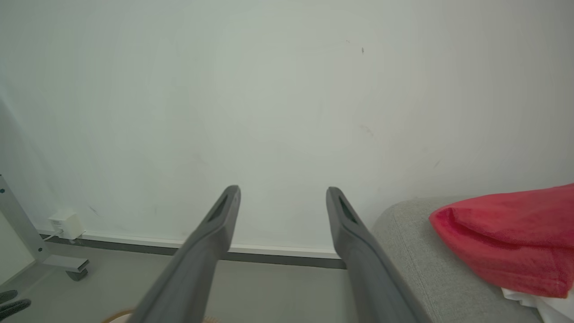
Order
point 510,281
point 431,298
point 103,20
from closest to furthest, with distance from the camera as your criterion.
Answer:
point 510,281 < point 431,298 < point 103,20

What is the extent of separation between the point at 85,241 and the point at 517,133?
1350 mm

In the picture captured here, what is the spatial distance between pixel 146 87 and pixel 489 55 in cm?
73.4

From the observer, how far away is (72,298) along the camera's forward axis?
64.1 cm

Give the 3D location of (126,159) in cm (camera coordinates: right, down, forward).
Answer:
(-46.6, -5.1, 63.6)

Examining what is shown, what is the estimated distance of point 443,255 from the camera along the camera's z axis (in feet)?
0.905

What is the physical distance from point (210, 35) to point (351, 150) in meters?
0.396

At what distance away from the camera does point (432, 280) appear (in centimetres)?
25.9

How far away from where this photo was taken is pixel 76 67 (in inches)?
21.12

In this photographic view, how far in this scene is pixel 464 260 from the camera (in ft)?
0.803

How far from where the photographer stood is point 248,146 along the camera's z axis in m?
0.555

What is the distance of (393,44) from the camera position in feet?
1.347

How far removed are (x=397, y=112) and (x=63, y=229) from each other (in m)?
1.135

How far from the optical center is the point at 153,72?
20.12 inches

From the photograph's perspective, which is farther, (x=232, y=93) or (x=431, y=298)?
(x=232, y=93)

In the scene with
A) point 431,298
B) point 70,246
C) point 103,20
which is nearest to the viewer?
point 431,298

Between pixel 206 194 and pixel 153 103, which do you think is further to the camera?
pixel 206 194

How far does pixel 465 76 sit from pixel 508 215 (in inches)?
12.41

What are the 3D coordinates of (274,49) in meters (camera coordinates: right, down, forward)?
(-0.024, -0.264, 0.449)

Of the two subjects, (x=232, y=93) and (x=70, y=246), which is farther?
(x=70, y=246)

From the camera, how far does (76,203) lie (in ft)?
2.488

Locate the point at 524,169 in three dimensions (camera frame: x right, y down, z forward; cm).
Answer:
(53.2, -1.7, 46.1)

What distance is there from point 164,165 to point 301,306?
1.787ft
